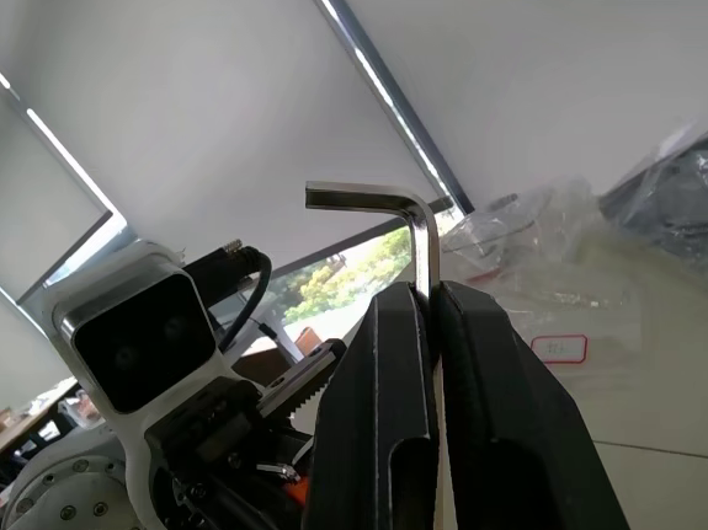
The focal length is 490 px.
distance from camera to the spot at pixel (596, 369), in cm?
38.0 cm
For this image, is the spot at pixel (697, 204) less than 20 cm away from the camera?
no
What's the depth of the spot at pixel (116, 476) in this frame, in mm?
208 mm
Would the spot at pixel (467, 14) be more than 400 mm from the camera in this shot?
yes
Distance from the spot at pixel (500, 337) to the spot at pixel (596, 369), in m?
0.358 m
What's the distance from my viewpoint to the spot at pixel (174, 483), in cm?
16.5 cm
